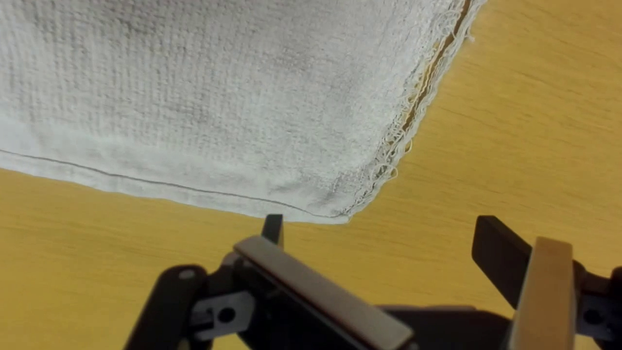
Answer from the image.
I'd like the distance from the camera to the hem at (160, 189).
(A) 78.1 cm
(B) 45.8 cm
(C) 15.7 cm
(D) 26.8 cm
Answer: D
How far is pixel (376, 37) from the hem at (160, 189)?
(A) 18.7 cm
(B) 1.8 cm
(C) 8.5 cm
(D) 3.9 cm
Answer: A
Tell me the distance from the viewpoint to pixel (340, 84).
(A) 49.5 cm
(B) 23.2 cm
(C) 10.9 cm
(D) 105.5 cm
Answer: B
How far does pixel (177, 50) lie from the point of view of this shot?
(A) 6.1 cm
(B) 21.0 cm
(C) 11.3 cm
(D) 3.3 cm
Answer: B
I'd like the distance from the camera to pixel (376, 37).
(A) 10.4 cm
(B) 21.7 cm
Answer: B
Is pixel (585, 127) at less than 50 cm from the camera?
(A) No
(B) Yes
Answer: B
